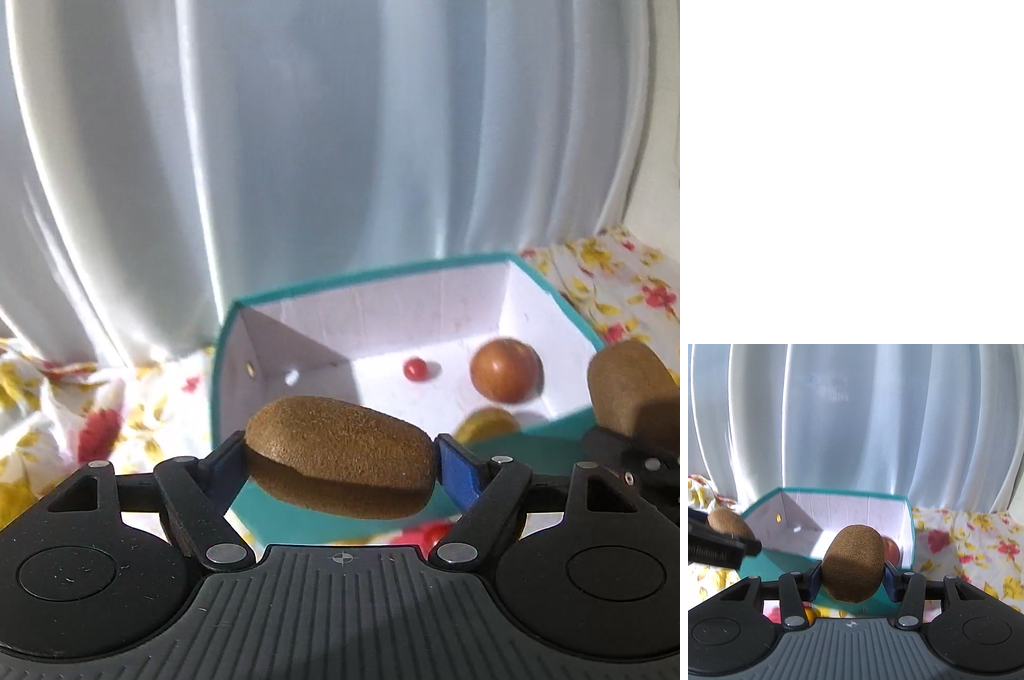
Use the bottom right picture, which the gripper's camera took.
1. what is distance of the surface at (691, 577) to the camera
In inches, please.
11.2
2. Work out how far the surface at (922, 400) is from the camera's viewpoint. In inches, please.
15.5
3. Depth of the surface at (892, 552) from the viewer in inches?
12.8
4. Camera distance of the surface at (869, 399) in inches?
15.9
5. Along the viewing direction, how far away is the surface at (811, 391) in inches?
15.0
